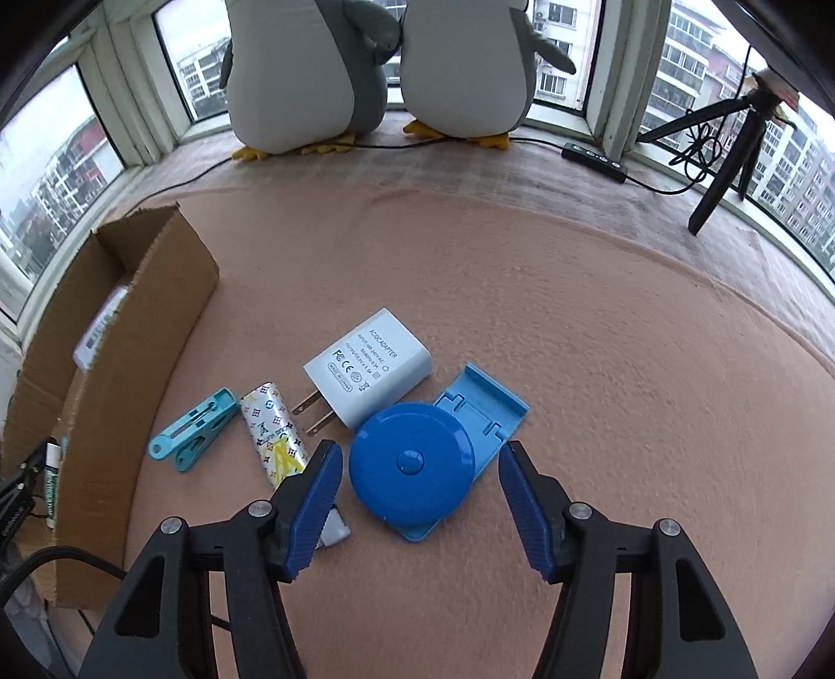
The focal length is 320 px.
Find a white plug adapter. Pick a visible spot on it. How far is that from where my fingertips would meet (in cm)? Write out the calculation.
Where the fingertips would meet: at (421, 451), depth ≈ 12.9 cm
White plug adapter: at (371, 366), depth ≈ 13.3 cm
Forward = object depth − fingertip depth = 13.3 − 12.9 = 0.4 cm
Right of the fingertips ≈ -2.1 cm
Down from the fingertips ≈ -3.5 cm
Distance = √(forward² + right² + down²) = √(0.4² + (-2.1)² + (-3.5)²) = 4.1 cm
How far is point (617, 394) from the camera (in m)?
0.145
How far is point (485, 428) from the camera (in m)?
0.138
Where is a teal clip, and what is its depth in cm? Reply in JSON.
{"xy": [193, 429], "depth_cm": 12.7}
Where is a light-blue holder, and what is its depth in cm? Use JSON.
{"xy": [486, 402], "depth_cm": 14.5}
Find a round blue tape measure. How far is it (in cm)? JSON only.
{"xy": [413, 465], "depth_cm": 11.9}
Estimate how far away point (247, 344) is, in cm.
16.7
